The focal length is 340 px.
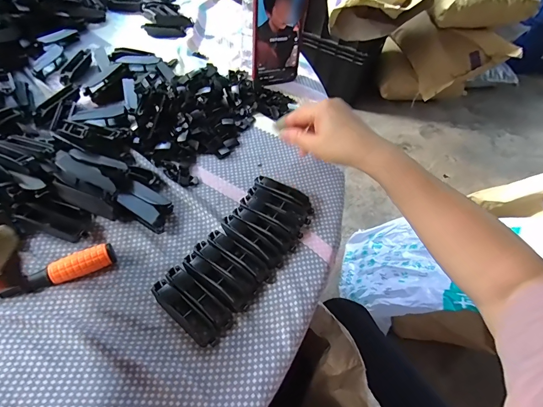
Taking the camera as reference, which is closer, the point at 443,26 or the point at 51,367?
the point at 51,367

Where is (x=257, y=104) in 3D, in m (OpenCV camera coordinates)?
(-0.020, -0.141, 0.482)

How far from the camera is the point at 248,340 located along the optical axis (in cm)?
29.7

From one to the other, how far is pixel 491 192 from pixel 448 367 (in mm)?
555

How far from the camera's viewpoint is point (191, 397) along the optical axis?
264 mm

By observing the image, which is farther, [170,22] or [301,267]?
[170,22]

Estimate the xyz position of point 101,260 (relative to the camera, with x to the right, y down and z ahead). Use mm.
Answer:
(-158, 53, 312)

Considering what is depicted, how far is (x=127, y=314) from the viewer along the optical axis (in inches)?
11.81

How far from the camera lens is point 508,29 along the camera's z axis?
1.782 meters

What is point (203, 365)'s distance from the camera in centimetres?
28.1

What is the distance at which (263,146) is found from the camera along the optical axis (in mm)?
452

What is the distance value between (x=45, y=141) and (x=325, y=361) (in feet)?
1.583

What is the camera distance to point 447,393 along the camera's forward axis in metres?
1.058

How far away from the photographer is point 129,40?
0.582 meters

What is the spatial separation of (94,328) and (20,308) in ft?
0.229

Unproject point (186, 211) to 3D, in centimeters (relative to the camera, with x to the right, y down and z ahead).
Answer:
(-9.4, 0.9, 37.2)

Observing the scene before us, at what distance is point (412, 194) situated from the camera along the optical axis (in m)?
0.349

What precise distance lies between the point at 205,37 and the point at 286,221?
1.439 ft

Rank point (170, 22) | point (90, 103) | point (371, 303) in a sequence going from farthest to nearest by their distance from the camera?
1. point (371, 303)
2. point (170, 22)
3. point (90, 103)

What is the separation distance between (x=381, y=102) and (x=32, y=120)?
1892 millimetres

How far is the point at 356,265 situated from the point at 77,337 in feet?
3.374

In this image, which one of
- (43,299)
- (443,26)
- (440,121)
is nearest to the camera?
(43,299)

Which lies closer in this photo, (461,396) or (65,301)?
(65,301)
